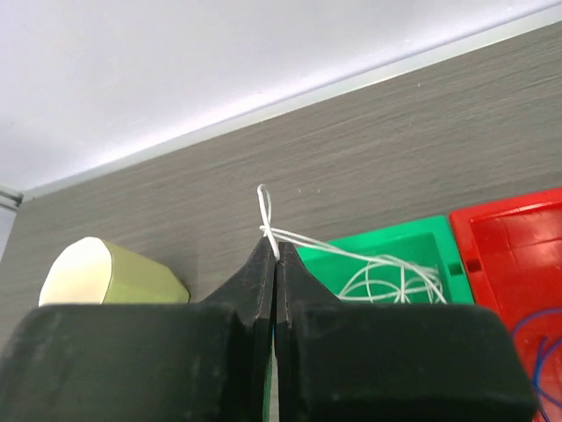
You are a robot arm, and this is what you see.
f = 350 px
How far from the camera would you say the red bin at [509, 255] is?
1. 5.6 inches
2. 17.1 inches
3. 9.8 inches
4. 30.1 inches
3.
What's the camera's distance to pixel [399, 274]?
1. 57.4 inches
2. 10.4 inches
3. 32.4 inches
4. 18.3 inches
2.
Guess how far the green bin at [413, 242] is from the lens.
1. 8.5 inches
2. 37.7 inches
3. 18.0 inches
1.
Estimate the distance from the camera to pixel [397, 83].
1. 7.6 inches
2. 13.9 inches
2.
Is the distance from the camera to pixel [341, 23] greater than the distance to pixel [151, 236]?
1. Yes
2. No
2.
Give me the range from the camera to pixel [398, 144].
1. 12.8 inches
2. 6.7 inches
3. 1.9 inches
4. 3.6 inches
1.
farther from camera: pixel [537, 356] or pixel [93, 316]?
1. pixel [93, 316]
2. pixel [537, 356]
2.
